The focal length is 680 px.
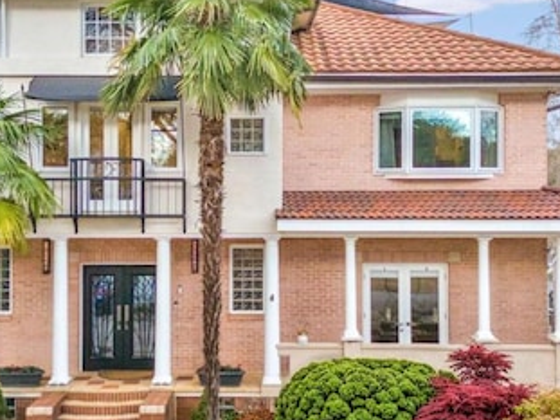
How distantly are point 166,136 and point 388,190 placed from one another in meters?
5.18

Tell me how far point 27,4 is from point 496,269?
11513 mm

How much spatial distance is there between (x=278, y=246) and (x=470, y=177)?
475cm

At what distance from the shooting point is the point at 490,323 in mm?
15288

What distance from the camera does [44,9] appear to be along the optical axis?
44.7 feet

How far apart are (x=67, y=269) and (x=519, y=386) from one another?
896cm

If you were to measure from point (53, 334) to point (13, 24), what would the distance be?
645cm

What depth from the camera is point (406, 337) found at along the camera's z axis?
15252 mm

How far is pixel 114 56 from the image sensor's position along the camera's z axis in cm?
1344

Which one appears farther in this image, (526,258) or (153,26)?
(526,258)

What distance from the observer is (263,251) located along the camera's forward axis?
14932 mm

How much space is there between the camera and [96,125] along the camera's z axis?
45.4ft

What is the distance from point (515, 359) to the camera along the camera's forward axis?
13711mm

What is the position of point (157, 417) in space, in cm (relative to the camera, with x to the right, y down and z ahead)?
(-223, 375, 1213)

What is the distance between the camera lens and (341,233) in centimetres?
1378

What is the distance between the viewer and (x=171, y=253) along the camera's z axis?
14.8 meters

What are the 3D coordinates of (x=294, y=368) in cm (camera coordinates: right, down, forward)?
(27, 322, 1378)

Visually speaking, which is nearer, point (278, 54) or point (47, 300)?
point (278, 54)

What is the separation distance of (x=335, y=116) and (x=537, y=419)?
25.6 ft

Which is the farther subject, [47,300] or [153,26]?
[47,300]

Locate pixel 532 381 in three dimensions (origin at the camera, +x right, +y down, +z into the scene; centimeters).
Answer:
(494, 337, 1370)
